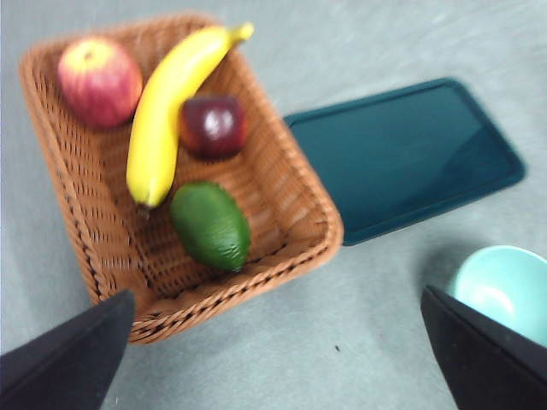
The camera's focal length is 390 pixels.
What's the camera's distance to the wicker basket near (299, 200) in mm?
345
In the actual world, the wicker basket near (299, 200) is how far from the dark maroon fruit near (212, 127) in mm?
100
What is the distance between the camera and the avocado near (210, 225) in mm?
307
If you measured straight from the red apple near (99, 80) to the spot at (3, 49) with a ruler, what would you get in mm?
186
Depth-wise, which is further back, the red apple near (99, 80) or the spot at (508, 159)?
spot at (508, 159)
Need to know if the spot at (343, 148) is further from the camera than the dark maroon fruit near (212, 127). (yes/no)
yes
